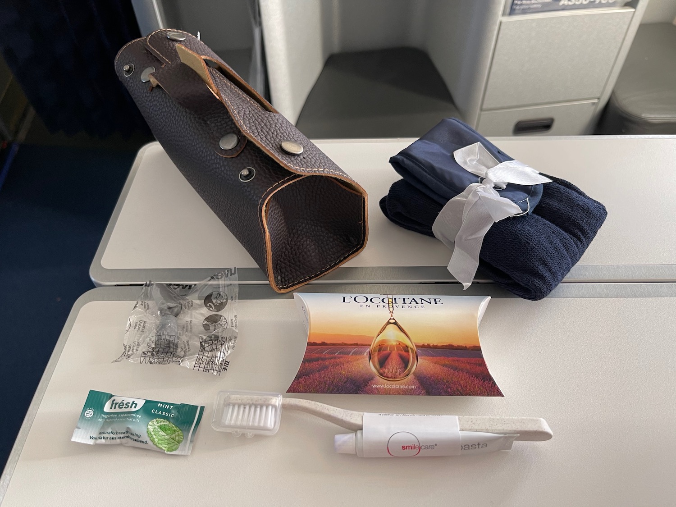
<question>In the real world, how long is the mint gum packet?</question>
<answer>around 5.8 centimetres</answer>
